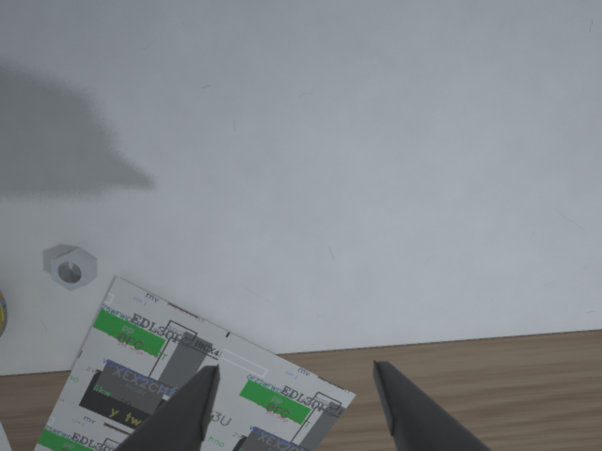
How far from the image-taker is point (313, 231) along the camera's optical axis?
27.8 cm

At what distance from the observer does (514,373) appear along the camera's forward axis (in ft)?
1.02

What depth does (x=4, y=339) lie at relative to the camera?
0.31 m

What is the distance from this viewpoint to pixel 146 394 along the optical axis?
1.040 feet

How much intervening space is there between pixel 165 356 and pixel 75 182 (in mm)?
147

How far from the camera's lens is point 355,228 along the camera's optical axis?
278mm

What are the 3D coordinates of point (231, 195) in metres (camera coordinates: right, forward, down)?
(-0.048, 0.271, -0.021)

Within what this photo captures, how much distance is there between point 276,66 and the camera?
246 mm

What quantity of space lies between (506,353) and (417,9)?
25.9 centimetres

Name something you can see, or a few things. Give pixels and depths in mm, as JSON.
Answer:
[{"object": "nut", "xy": [68, 274], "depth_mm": 283}]

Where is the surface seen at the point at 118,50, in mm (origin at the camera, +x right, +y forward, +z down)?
(-115, 244, -111)

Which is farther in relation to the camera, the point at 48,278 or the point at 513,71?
the point at 48,278

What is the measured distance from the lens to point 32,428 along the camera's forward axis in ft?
1.08

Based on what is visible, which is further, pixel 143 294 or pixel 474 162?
pixel 143 294

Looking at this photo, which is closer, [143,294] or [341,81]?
[341,81]

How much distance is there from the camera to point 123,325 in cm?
29.8

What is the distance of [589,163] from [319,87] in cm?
19.1

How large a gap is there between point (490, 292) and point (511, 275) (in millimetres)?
19
